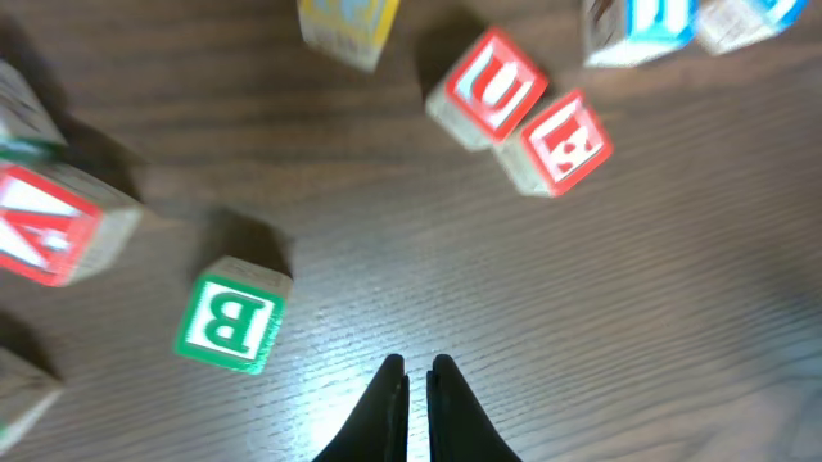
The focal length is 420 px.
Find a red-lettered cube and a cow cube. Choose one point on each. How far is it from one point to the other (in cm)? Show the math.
Red-lettered cube: pixel (560, 146), depth: about 15.8 cm
Cow cube: pixel (343, 25), depth: about 13.8 cm
Gap in the image plane: about 8.7 cm
Depth gap = 15.8 - 13.8 = 2.0 cm
Distance = sqrt(gap in the image plane^2 + depth gap^2) = sqrt(8.7^2 + 2.0^2) = 8.9 cm
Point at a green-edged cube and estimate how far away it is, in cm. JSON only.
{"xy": [32, 140], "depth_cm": 13.5}
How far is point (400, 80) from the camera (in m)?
0.17
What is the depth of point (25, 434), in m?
0.16
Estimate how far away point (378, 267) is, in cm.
18.1
